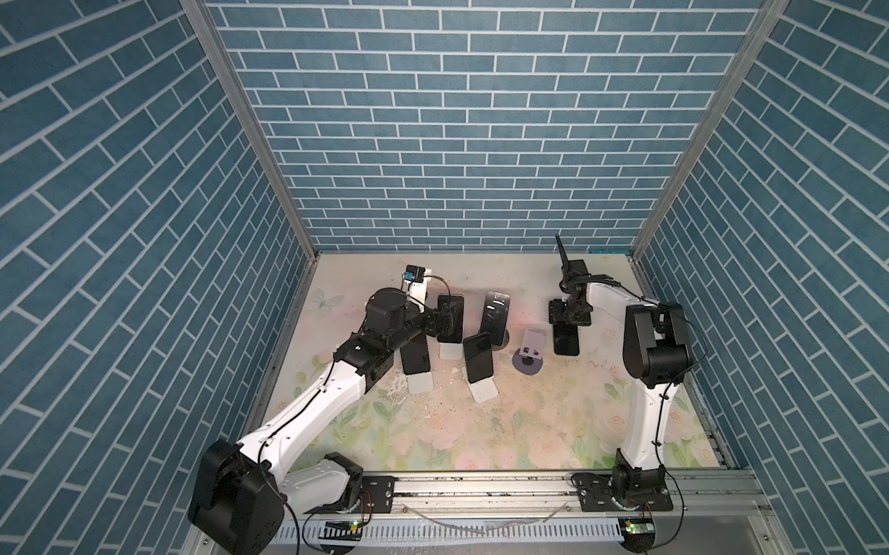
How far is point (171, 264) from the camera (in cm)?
65.9
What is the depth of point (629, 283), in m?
1.181
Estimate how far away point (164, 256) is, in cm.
64.9
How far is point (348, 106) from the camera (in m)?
0.884
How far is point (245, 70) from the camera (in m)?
0.821
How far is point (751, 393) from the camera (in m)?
0.783
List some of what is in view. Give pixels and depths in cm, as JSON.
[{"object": "phone on front white stand", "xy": [479, 365], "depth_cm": 90.1}, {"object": "white slotted cable duct", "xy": [560, 527], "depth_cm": 72.0}, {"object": "phone on dark round stand", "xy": [496, 315], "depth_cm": 95.3}, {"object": "aluminium base rail", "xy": [532, 513], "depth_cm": 73.6}, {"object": "white stand", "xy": [452, 351], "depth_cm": 98.0}]
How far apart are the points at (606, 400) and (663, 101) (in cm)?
79.0
